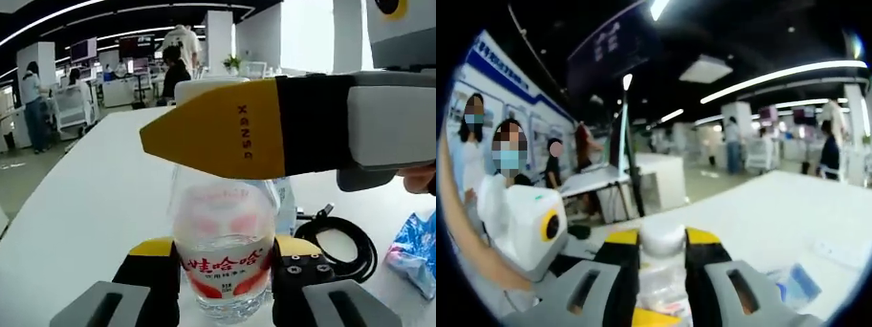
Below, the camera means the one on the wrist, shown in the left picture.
The white table at (84, 232) is how far from the camera in cm? 23.3 centimetres
I need to know which of pixel (52, 224) and pixel (333, 58) is farther from the camera. pixel (333, 58)
Depth reading at pixel (258, 8) in cm? 418.0 centimetres
For the log: distance between pixel (52, 224) and the white table at (84, 232) in cm? 7.6 centimetres
Depth reading at pixel (129, 25) in cm? 431.1 centimetres
Is the distance from the camera to pixel (123, 186) smaller than the distance from the camera to pixel (102, 268)? (Y/N) N
